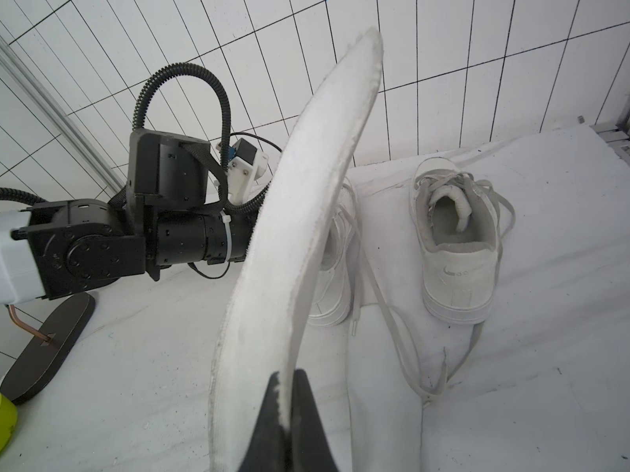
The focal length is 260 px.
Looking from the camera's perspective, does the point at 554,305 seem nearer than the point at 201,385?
Yes

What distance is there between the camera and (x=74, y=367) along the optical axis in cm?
45.6

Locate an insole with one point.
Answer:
(301,205)

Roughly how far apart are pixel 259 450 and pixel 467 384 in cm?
30.9

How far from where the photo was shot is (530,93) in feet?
1.643

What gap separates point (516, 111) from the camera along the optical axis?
1.714 ft

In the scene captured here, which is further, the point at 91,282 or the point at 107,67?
the point at 107,67

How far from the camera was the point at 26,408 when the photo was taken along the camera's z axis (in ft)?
1.390

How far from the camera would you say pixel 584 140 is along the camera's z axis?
19.57 inches

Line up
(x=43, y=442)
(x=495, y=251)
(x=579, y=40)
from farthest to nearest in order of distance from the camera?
(x=579, y=40)
(x=43, y=442)
(x=495, y=251)

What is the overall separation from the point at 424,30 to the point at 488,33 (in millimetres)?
97

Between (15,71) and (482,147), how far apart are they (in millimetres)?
1048

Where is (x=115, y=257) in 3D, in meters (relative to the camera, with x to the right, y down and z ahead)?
(-0.181, 0.018, 0.222)

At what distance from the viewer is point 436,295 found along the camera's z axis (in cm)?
31.5

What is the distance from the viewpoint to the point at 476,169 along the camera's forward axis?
1.703 feet

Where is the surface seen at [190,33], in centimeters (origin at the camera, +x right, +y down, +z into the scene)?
(-24.0, -36.2, 48.4)

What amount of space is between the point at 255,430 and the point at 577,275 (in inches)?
16.82

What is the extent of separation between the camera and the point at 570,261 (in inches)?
14.19
